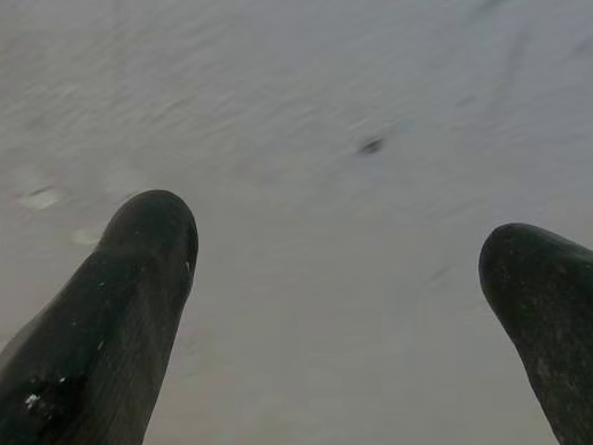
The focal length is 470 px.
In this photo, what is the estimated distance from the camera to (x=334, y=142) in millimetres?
205

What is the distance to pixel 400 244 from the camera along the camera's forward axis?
0.23 m

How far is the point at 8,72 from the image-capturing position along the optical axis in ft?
0.61

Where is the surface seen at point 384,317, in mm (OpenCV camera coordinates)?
(49, 52, 259)

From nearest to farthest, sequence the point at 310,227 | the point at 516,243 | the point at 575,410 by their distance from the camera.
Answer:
the point at 575,410 → the point at 516,243 → the point at 310,227

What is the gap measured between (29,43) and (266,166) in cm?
10.4

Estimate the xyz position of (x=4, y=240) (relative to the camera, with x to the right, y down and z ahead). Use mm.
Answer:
(-138, 8, 225)

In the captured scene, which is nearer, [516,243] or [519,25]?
[516,243]

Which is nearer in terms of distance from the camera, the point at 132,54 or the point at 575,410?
the point at 575,410

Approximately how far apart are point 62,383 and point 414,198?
187 millimetres

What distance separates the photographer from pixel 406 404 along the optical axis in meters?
0.30

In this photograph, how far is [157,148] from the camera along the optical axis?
0.20 meters

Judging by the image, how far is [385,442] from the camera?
0.32 meters

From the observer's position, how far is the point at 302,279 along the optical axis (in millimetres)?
243

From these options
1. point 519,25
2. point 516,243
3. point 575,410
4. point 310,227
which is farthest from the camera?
point 310,227

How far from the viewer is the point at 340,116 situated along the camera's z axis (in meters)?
0.20

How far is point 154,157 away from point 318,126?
0.07 meters

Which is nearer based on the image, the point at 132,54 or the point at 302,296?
the point at 132,54

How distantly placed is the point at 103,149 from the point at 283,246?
0.304 ft

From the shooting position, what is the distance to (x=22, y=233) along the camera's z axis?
8.80 inches

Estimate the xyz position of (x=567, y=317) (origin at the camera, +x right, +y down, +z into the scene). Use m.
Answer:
(0.043, 0.015, 0.073)

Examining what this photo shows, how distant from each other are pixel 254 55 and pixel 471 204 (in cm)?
12.4

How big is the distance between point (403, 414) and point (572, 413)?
0.25 m
